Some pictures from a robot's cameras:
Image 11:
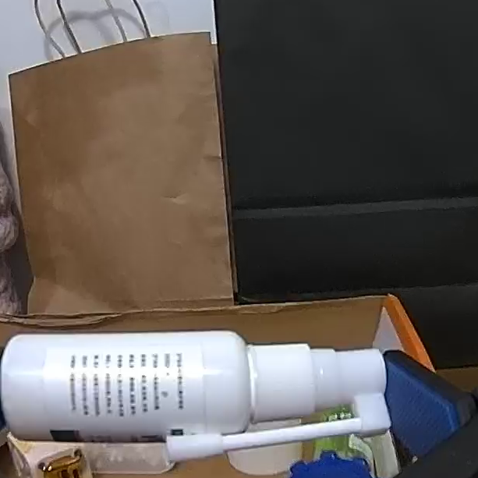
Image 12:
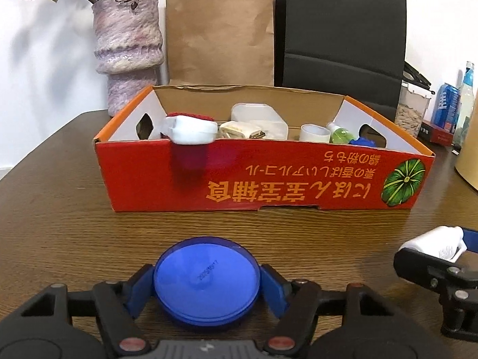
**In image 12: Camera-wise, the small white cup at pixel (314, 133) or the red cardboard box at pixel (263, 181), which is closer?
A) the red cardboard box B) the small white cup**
A

